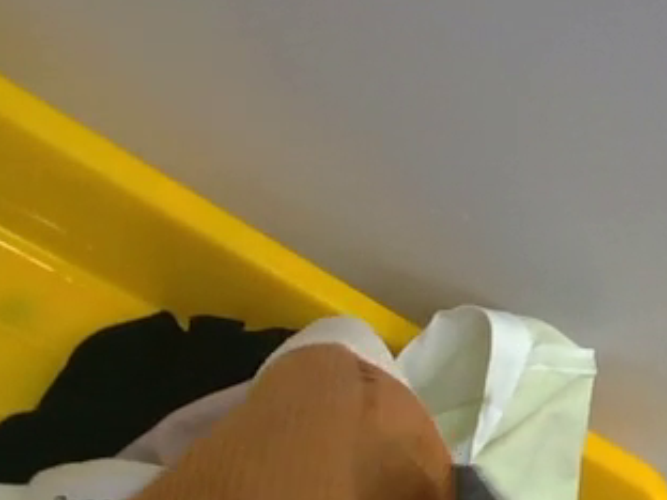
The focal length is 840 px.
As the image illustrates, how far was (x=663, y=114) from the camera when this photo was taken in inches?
8.11

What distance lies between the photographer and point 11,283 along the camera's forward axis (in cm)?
28.4

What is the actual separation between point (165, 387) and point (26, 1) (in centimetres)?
12.2

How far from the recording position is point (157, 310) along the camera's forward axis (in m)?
0.297

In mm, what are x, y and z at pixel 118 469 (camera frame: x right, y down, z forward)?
(-52, 53, 204)

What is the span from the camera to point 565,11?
0.645 feet

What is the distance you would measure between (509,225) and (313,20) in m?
0.084

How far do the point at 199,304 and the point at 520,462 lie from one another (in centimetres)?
12.0

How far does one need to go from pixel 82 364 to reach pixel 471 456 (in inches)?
5.08

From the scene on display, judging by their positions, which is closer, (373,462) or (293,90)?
(373,462)

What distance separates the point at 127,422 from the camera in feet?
0.869

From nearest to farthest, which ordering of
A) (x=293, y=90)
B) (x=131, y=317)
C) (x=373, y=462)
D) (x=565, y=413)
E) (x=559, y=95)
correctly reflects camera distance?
(x=373, y=462) → (x=559, y=95) → (x=293, y=90) → (x=565, y=413) → (x=131, y=317)

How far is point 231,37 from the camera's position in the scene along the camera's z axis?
0.244 meters

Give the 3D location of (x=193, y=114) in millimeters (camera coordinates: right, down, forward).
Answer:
(-43, -42, 273)

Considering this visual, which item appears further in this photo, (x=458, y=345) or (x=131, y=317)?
(x=131, y=317)

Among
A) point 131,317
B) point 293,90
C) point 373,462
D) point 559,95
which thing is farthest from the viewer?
point 131,317

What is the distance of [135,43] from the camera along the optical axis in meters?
0.259

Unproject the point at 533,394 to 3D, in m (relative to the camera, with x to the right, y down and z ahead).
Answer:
(0.064, 0.046, 0.258)

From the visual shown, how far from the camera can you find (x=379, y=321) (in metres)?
0.271

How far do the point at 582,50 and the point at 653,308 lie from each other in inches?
3.89

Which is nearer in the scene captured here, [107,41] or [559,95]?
[559,95]

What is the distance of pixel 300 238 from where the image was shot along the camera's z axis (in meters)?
0.299

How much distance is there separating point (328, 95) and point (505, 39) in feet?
0.190
